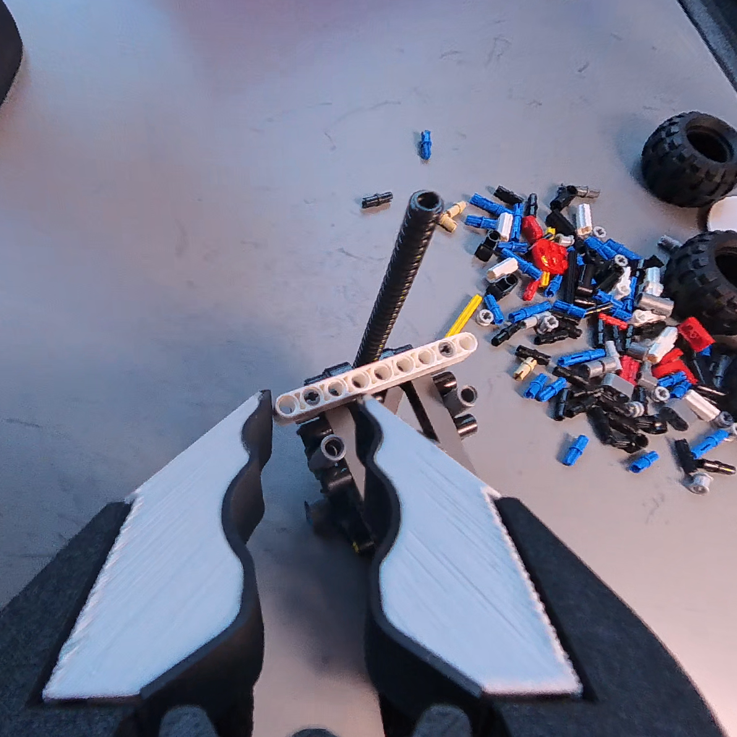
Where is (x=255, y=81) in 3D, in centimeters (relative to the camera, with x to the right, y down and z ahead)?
(-6.5, -15.2, 30.0)

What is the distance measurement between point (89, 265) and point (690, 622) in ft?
0.987

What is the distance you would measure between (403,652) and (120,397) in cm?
16.9

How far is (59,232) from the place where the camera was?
22.3 centimetres

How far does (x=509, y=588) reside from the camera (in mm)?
75

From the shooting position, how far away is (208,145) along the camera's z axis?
270 millimetres

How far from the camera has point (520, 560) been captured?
3.17 inches

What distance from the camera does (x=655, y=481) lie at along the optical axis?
0.239m

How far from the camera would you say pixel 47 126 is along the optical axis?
25.0 cm

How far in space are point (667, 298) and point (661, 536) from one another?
0.427 feet

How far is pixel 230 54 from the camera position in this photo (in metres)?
0.306

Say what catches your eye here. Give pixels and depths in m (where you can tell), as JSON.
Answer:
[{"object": "partial assembly", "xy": [367, 389]}, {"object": "table", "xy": [110, 273], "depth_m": 0.220}]

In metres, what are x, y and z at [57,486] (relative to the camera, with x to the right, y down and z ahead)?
(-0.117, 0.045, 0.171)

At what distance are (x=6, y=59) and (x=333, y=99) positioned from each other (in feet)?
0.538

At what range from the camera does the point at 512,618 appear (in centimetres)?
7.0

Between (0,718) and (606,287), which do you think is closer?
(0,718)
